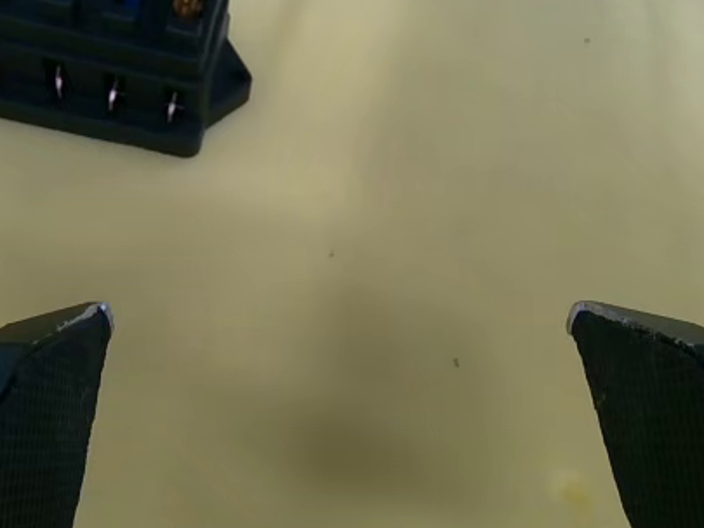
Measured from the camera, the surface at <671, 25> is 26.9 centimeters away.
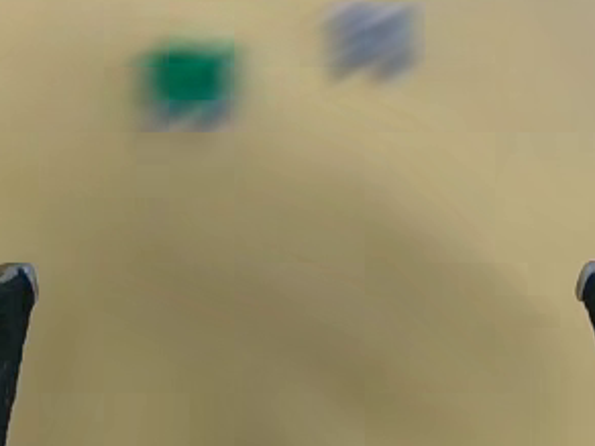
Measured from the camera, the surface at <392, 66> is 19.9 centimeters away.
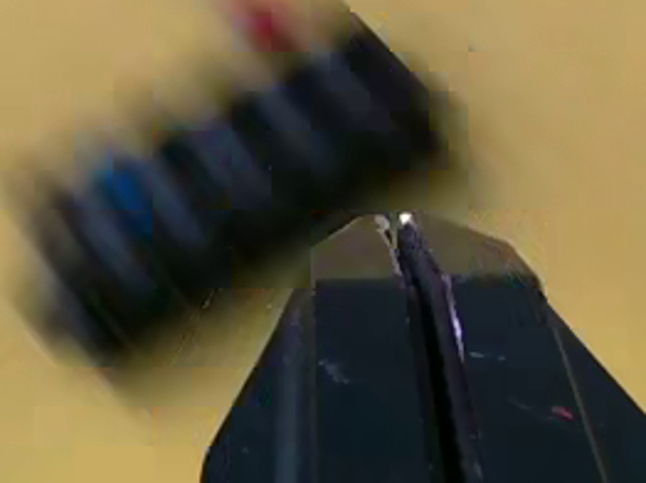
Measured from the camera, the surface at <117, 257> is 21.2 centimeters away.
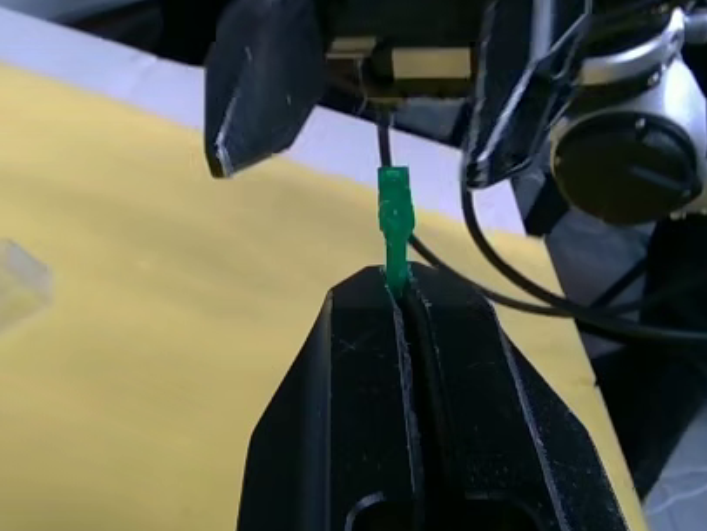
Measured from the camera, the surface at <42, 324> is 35.0 centimeters away.
